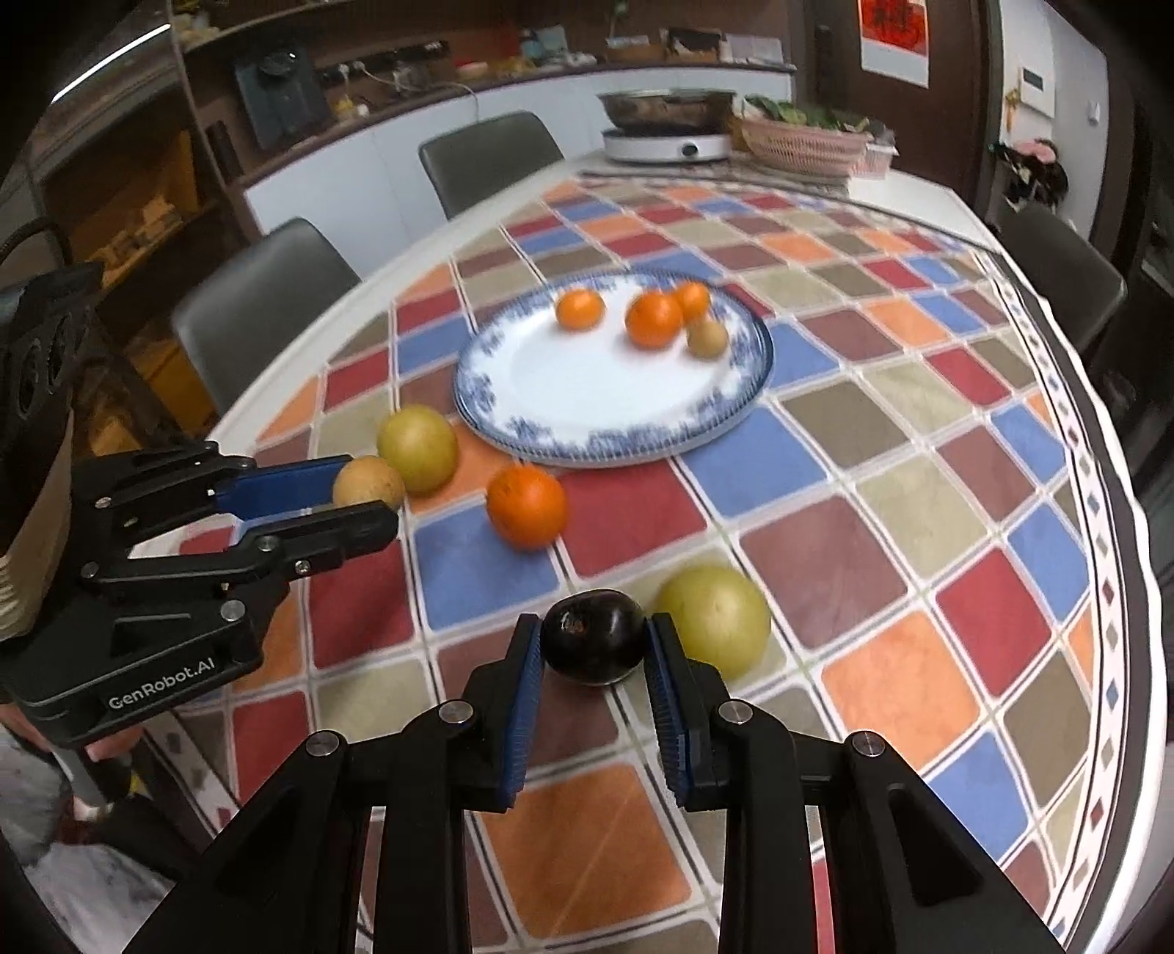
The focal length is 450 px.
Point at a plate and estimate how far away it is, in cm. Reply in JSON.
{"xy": [556, 395], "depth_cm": 28.0}
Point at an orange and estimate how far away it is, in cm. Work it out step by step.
Location: (523, 498)
Edges: (496, 475), (557, 536)
Size in pixels = √((557 - 496)² + (536 - 475)²) = 86 px
Real size ≈ 3.9 cm
Depth = focal length × real size / size in pixels = 450 × 3.9 / 86 = 20.4 cm
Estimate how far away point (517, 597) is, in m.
0.208
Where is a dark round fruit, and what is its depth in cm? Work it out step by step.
Location: (593, 641)
Edges: (540, 637), (646, 637)
Size in pixels = 646 - 540 = 106 px
Real size ≈ 2.6 cm
Depth = focal length × real size / size in pixels = 450 × 2.6 / 106 = 11.0 cm
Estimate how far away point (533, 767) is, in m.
0.161
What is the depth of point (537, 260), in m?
0.422
